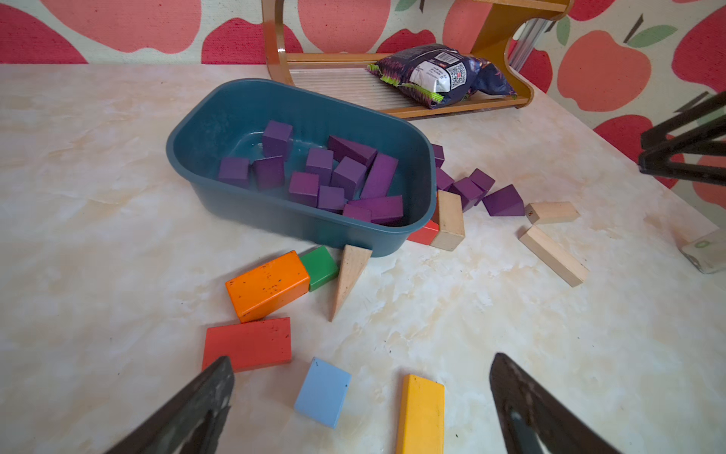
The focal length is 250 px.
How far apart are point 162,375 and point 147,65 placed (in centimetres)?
41.8

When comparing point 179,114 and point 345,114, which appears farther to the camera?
point 179,114

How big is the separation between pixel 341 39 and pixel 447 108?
257mm

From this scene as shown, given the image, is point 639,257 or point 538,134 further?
point 538,134

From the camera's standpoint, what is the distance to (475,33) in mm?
571

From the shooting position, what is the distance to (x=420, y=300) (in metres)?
0.25

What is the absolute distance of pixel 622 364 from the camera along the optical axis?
10.00 inches

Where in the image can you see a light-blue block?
(323, 391)

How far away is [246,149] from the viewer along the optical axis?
31.1 centimetres

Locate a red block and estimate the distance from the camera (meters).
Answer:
(247, 341), 0.188 meters

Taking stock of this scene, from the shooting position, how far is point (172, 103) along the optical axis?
0.34m

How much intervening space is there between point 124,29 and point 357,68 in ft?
1.20

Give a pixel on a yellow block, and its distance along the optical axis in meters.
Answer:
[419,412], 0.184 meters

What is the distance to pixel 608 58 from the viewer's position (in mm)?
567

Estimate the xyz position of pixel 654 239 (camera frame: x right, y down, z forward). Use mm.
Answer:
(447, 25, 382)

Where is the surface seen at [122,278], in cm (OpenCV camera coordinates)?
(-19.4, 4.4, 20.9)

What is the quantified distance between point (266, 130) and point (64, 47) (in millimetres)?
343

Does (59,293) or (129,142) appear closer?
(59,293)

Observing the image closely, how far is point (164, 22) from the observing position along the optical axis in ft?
1.27

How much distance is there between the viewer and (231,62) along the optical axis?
45.7 cm
